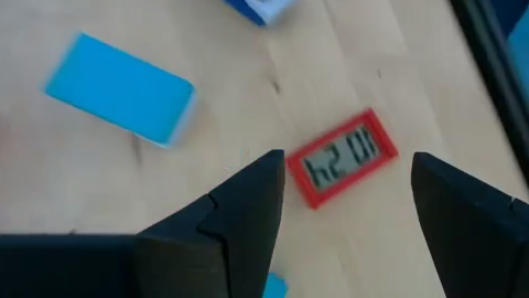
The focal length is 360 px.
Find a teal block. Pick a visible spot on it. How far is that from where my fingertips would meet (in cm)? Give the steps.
Where the fingertips would meet: pixel (347, 166), depth ≈ 11.0 cm
Teal block: pixel (123, 103), depth ≈ 17.8 cm
Forward = object depth - fingertip depth = 17.8 - 11.0 = 6.8 cm
Right of the fingertips ≈ -10.5 cm
Down from the fingertips ≈ -2.0 cm
Distance = √(forward² + right² + down²) = √(6.8² + (-10.5)² + (-2.0)²) = 12.7 cm
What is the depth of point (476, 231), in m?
0.071
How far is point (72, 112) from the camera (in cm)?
20.2
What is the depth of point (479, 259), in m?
0.070
